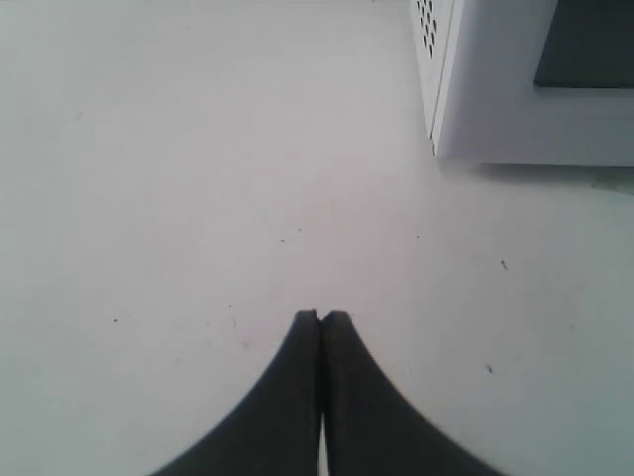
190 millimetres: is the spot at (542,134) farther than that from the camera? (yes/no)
Yes
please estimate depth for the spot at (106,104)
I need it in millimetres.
468 millimetres
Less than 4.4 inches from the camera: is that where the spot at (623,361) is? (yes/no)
No
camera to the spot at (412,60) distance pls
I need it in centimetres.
53.5 centimetres
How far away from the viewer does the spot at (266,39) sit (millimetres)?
586 millimetres
